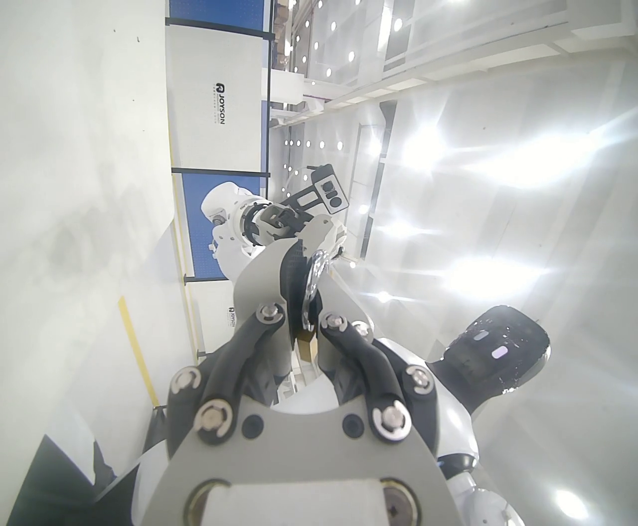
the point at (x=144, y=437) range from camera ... 186 cm
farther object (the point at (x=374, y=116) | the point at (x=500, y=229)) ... The point at (x=374, y=116)
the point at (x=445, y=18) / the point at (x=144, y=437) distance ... 752 cm
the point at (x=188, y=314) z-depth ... 373 cm
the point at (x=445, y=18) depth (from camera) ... 405 cm
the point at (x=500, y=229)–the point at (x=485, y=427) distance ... 323 cm
